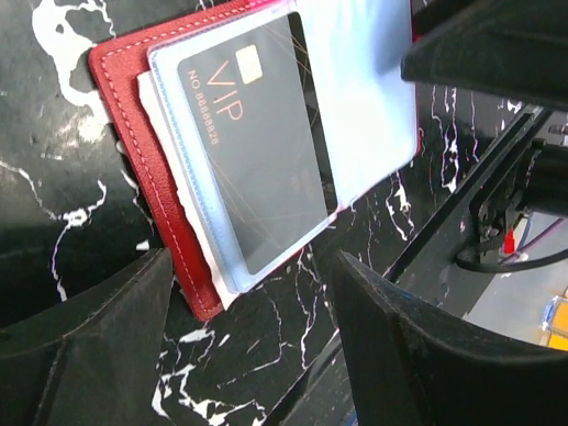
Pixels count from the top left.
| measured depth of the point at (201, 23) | 0.132 metres |
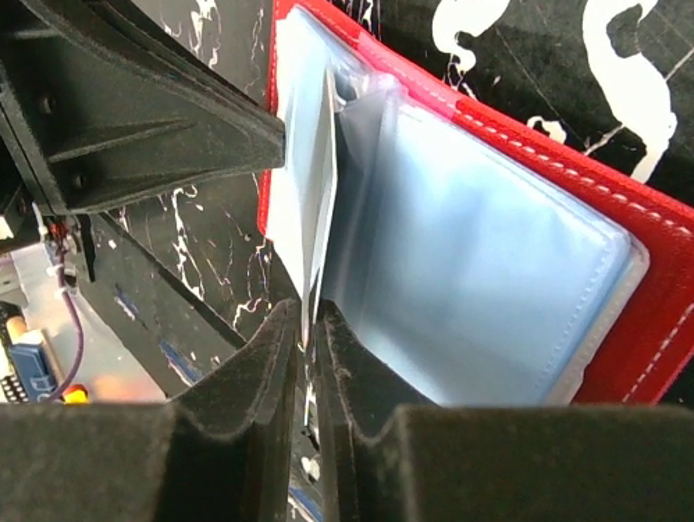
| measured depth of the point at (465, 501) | 0.033 metres |
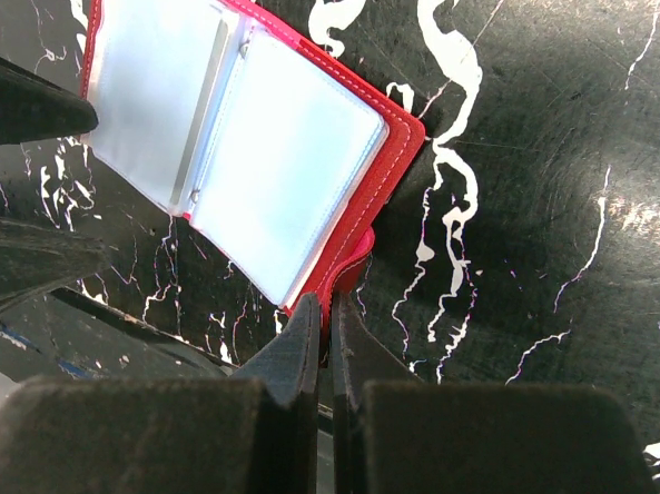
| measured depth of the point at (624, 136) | 0.129 metres |
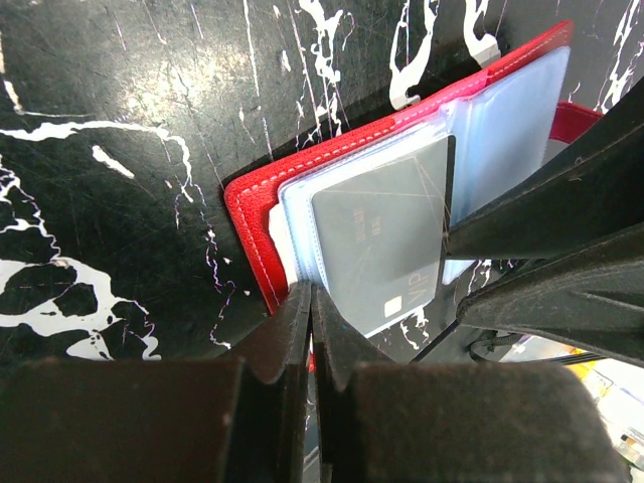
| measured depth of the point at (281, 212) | 0.120 metres |
